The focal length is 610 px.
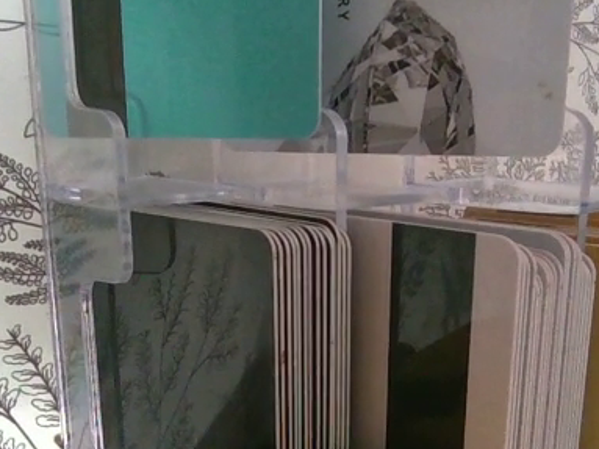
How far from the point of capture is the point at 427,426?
0.083 metres

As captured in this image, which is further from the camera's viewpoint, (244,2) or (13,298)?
(13,298)

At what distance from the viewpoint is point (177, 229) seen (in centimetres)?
9.1

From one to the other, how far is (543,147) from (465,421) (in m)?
0.039

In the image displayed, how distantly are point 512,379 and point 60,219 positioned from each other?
0.282ft

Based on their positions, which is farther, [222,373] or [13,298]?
[13,298]

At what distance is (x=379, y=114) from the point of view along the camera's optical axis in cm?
9.4

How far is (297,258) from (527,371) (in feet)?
0.108

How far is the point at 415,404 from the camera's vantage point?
84 mm

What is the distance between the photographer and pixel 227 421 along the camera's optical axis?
3.53 inches

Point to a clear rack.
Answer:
(75, 157)

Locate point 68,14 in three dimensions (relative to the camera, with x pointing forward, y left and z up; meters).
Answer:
(0.107, 0.040, 0.037)

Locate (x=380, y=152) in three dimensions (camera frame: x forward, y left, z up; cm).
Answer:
(9.5, -1.2, 1.1)

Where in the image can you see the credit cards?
(302, 346)

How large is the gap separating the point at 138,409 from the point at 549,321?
0.224 feet

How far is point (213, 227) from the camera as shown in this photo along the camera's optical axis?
0.283 ft

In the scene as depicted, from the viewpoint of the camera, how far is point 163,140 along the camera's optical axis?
10.0 centimetres

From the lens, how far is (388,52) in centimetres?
9.2
